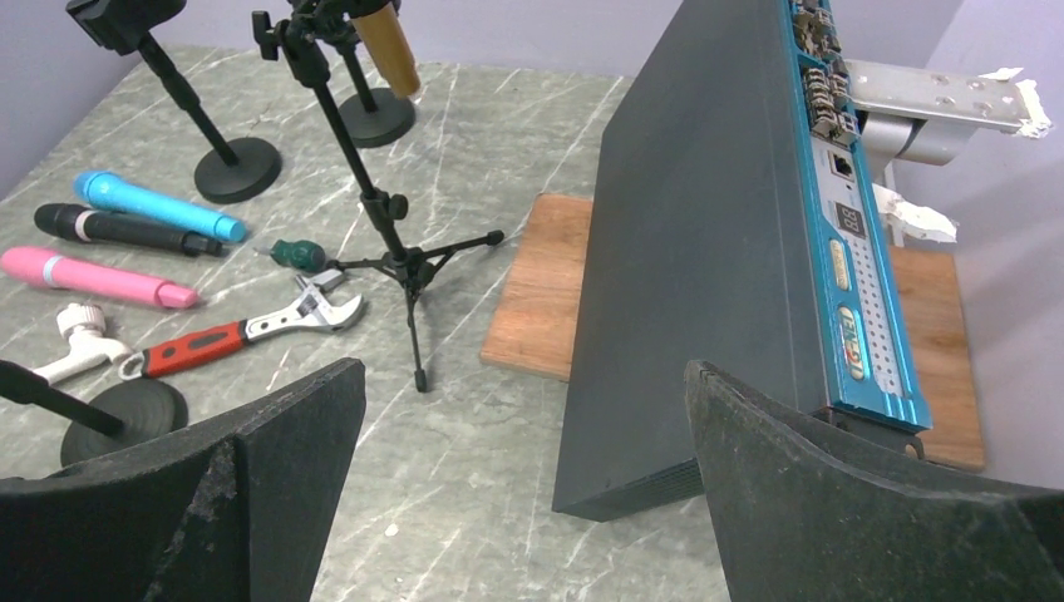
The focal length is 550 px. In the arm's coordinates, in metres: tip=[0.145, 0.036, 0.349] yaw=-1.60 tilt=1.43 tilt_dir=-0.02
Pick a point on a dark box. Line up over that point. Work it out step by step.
Dark box: pixel (703, 251)
Going straight down, the gripper lands at: (573, 548)
Offset right in the picture ≈ 0.090 m
Offset up in the picture ≈ 0.132 m
Picture right, in the arm's axes = (cos(yaw), sin(yaw)) = (cos(-1.60), sin(-1.60)) = (-0.029, -1.000)
Picture up, in the arm's axes = (-sin(yaw), cos(yaw)) = (1.000, -0.029)
Move = offset right * picture right + offset up * picture up = 0.090 * (-0.029, -1.000) + 0.132 * (1.000, -0.029) = (0.129, -0.094) m
New position = tip + move = (0.145, 0.036) + (0.129, -0.094) = (0.274, -0.058) m
Distance to move = sqrt(0.129^2 + (-0.094)^2) = 0.160 m
Lined up before moving (within 0.02 m)? 0.160 >= 0.02, so no
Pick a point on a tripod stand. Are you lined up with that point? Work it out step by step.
Tripod stand: pixel (404, 261)
Going straight down, the gripper lands at: (573, 548)
Offset right in the picture ≈ -0.152 m
Offset up in the picture ≈ 0.248 m
Picture right, in the arm's axes = (cos(yaw), sin(yaw)) = (cos(-1.60), sin(-1.60)) = (-0.029, -1.000)
Picture up, in the arm's axes = (-sin(yaw), cos(yaw)) = (1.000, -0.029)
Move = offset right * picture right + offset up * picture up = -0.152 * (-0.029, -1.000) + 0.248 * (1.000, -0.029) = (0.252, 0.145) m
New position = tip + move = (0.145, 0.036) + (0.252, 0.145) = (0.397, 0.181) m
Distance to move = sqrt(0.252^2 + 0.145^2) = 0.291 m
Lined up (within 0.02 m)? 0.291 >= 0.02, so no
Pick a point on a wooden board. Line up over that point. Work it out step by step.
Wooden board: pixel (540, 282)
Going straight down, the gripper lands at: (573, 548)
Offset right in the picture ≈ -0.026 m
Offset up in the picture ≈ 0.255 m
Picture right, in the arm's axes = (cos(yaw), sin(yaw)) = (cos(-1.60), sin(-1.60)) = (-0.029, -1.000)
Picture up, in the arm's axes = (-sin(yaw), cos(yaw)) = (1.000, -0.029)
Move = offset right * picture right + offset up * picture up = -0.026 * (-0.029, -1.000) + 0.255 * (1.000, -0.029) = (0.256, 0.019) m
New position = tip + move = (0.145, 0.036) + (0.256, 0.019) = (0.401, 0.055) m
Distance to move = sqrt(0.256^2 + 0.019^2) = 0.257 m
Lined up before moving (within 0.02 m)? 0.257 >= 0.02, so no
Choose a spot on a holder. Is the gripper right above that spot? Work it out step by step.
Holder: pixel (301, 28)
Going straight down, the gripper lands at: (573, 548)
Offset right in the picture ≈ -0.147 m
Offset up in the picture ≈ 0.255 m
Picture right, in the arm's axes = (cos(yaw), sin(yaw)) = (cos(-1.60), sin(-1.60)) = (-0.029, -1.000)
Picture up, in the arm's axes = (-sin(yaw), cos(yaw)) = (1.000, -0.029)
Move = offset right * picture right + offset up * picture up = -0.147 * (-0.029, -1.000) + 0.255 * (1.000, -0.029) = (0.259, 0.140) m
New position = tip + move = (0.145, 0.036) + (0.259, 0.140) = (0.404, 0.176) m
Distance to move = sqrt(0.259^2 + 0.140^2) = 0.294 m
Lined up (within 0.02 m)? 0.294 >= 0.02, so no
